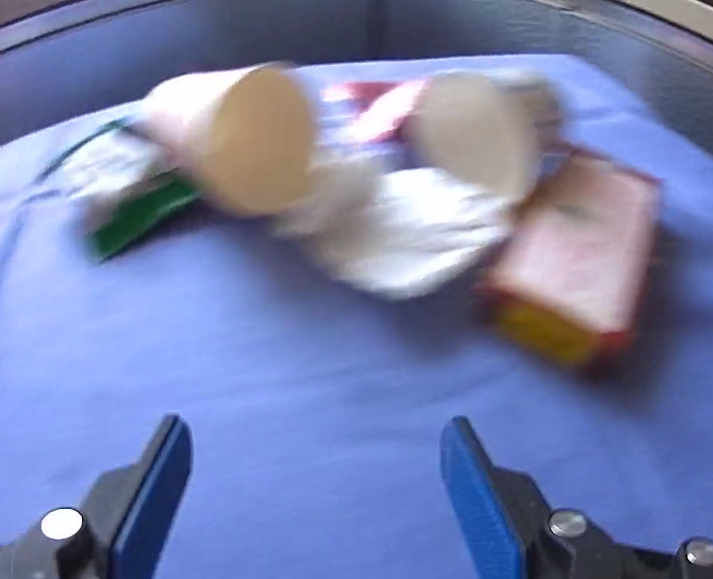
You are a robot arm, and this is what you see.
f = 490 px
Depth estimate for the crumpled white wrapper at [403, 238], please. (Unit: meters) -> 0.213 meters
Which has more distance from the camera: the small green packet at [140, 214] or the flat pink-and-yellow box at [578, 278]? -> the small green packet
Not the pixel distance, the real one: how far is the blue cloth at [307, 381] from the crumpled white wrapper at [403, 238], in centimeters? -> 7.6 centimeters
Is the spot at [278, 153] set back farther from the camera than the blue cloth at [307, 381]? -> yes
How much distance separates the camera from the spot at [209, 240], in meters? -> 0.231 meters
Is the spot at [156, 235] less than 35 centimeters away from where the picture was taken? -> yes
